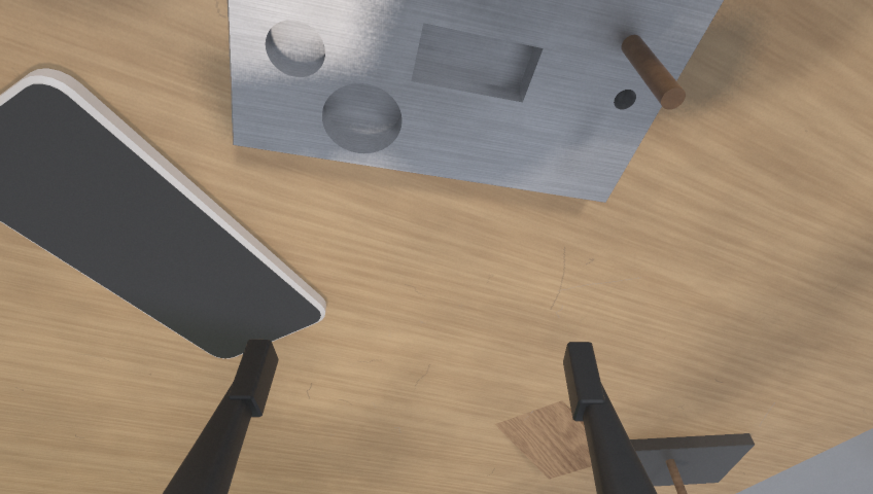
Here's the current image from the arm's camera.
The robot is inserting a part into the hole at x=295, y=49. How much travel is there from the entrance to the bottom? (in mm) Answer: 8 millimetres
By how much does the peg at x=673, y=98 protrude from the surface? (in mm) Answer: 34 millimetres
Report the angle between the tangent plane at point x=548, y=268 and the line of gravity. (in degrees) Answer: 90°
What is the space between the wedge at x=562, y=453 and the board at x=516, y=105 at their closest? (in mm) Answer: 180 millimetres
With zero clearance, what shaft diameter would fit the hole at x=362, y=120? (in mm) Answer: 27 millimetres
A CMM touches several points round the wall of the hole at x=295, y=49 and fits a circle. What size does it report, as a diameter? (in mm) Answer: 18 millimetres
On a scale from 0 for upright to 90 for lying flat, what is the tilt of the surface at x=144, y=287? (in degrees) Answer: 90°
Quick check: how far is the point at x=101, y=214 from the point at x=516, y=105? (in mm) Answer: 164 millimetres
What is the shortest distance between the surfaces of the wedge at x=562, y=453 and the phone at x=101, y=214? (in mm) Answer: 165 millimetres
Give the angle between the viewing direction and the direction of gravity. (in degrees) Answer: 44°
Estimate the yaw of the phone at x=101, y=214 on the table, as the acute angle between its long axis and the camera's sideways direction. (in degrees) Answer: 61°
